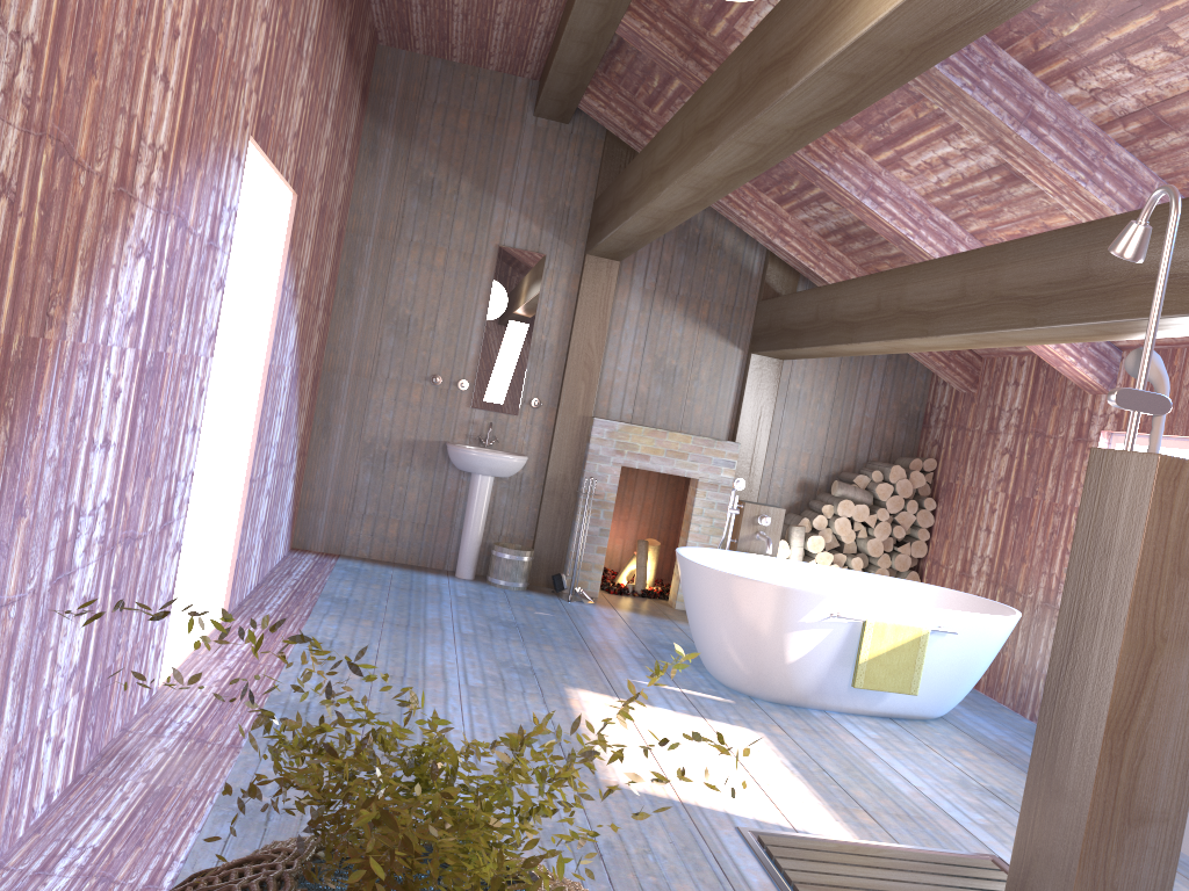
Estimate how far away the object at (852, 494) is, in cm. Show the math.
Endpoints: (831, 485), (873, 500)
Physical span ≈ 33.2 cm
Span in the image = sqrt((873 - 831)^2 + (500 - 485)^2) = 45 px
Focal length ≈ 1030 px
Distance = focal length * physical span / span in the image = 1030 * 33.2 / 45 = 759.9 cm
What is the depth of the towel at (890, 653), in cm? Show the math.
Endpoints: (897, 623), (884, 692)
Physical span ≈ 35.5 cm
Span in the image = sqrt((897 - 884)^2 + (692 - 623)^2) = 70 px
Distance = focal length * physical span / span in the image = 1030 * 35.5 / 70 = 522.4 cm
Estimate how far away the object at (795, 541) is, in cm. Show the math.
Endpoints: (795, 525), (795, 560)
Physical span ≈ 26.0 cm
Span in the image = 560 - 525 = 35 px
Distance = focal length * physical span / span in the image = 1030 * 26.0 / 35 = 765.1 cm
